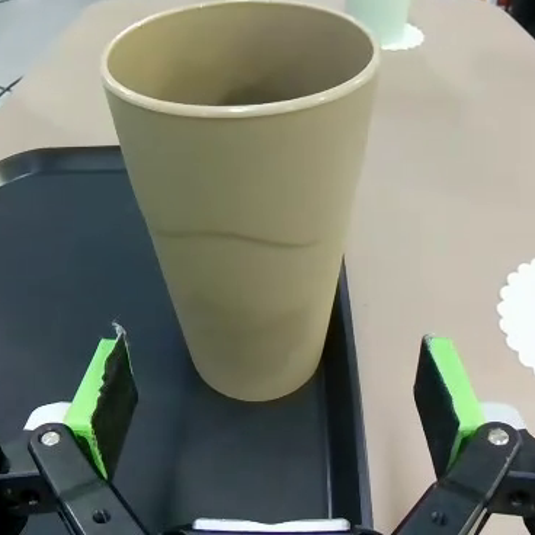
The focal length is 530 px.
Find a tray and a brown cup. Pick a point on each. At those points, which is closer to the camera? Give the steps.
Tray: at (38, 258), depth ≈ 30.6 cm
Brown cup: at (236, 80), depth ≈ 20.1 cm
Comparison: 20.1 < 30.6
Closer: brown cup
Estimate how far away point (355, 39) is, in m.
0.16
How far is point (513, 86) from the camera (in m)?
0.47
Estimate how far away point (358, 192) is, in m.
0.35
